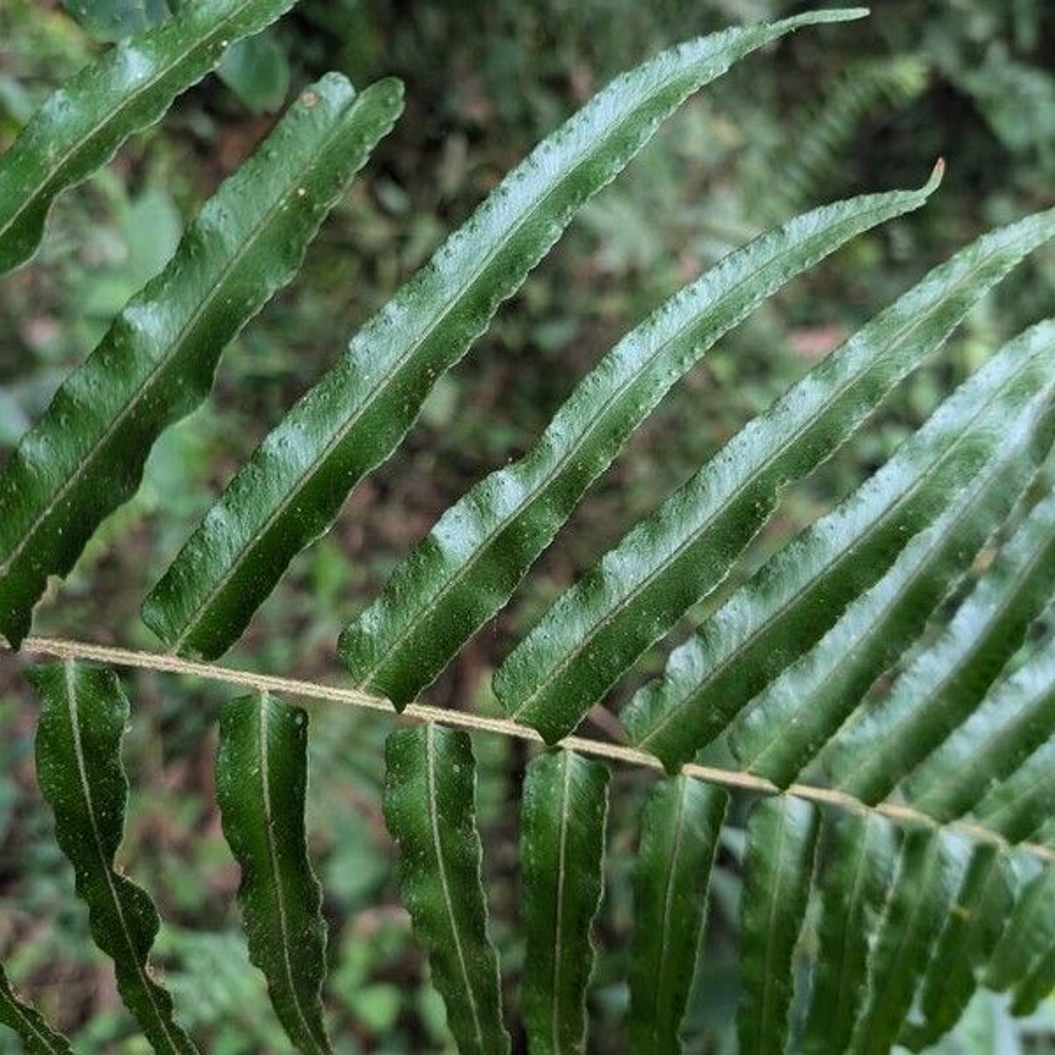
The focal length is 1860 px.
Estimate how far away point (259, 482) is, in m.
0.266
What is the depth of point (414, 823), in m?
0.280
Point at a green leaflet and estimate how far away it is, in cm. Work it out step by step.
Pixel: (415, 349)
Edges: (162, 639), (827, 11)
Size in the image = sqrt((827 - 162)^2 + (639 - 11)^2) = 915 px
True size: about 13.0 cm
Distance = focal length * true size / size in the image = 1860 * 13.0 / 915 = 26.4 cm
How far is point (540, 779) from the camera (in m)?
0.292
